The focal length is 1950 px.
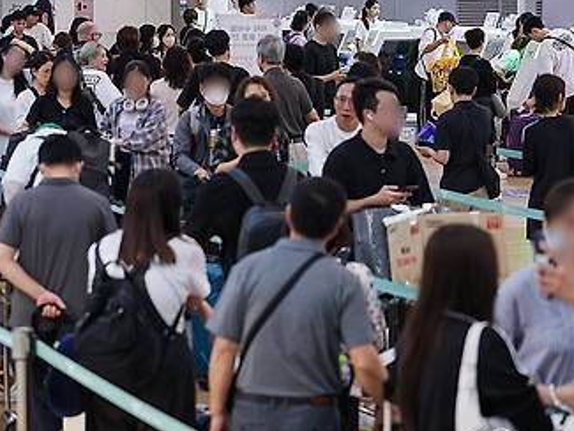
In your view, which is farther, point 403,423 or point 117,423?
point 117,423

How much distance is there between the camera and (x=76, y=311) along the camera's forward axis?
7.86 metres

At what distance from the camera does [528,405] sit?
5.12 m

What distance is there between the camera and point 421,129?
20530mm

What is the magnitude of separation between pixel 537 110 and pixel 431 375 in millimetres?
5658

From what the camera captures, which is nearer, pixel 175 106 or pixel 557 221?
pixel 557 221

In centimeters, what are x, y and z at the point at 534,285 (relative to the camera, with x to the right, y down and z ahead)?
(70, 20, 550)

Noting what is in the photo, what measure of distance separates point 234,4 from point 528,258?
16.2 m

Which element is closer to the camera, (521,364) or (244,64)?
(521,364)

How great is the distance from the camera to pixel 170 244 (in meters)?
6.64

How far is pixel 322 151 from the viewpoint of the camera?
9902mm

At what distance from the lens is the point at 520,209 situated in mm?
10590

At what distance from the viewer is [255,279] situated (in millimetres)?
5867

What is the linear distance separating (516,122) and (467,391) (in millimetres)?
13820

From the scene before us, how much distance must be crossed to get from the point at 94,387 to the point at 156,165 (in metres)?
4.64

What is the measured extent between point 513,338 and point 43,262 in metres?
2.79

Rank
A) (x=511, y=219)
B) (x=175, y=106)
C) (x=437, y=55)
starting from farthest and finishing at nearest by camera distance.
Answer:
(x=437, y=55), (x=175, y=106), (x=511, y=219)

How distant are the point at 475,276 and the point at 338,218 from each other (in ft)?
3.02

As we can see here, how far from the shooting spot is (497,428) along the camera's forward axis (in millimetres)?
5064

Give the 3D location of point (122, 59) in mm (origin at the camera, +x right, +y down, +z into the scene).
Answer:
(-1235, -1176, 14597)

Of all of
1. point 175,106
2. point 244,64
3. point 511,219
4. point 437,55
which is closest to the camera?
point 511,219

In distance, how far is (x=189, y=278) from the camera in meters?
6.64

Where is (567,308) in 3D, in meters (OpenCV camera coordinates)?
(0.79, 0.26, 5.52)
